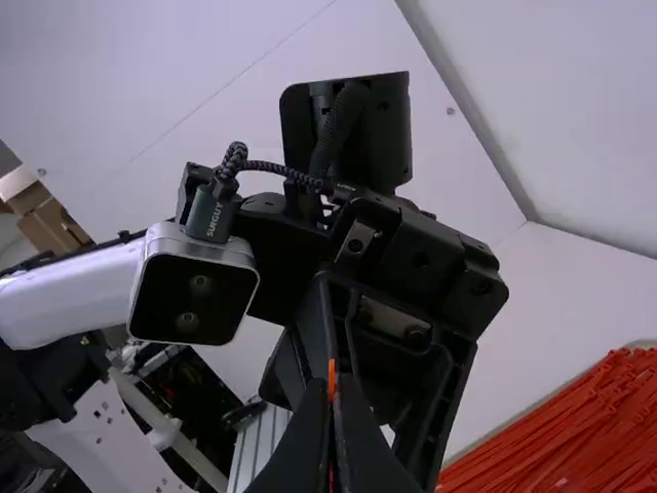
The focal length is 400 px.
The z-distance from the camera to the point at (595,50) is 47.1 cm.
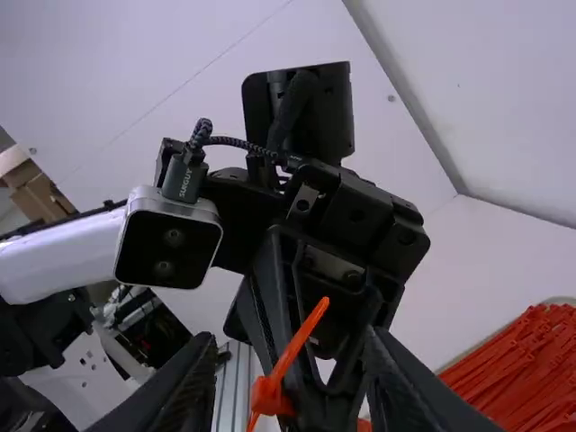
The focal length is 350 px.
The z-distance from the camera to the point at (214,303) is 91.0 cm.
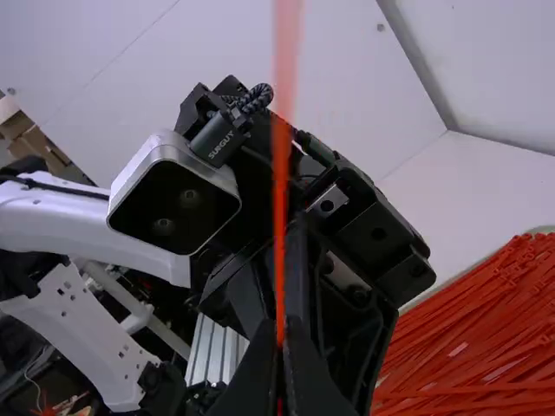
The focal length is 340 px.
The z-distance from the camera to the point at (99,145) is 79.2 cm.
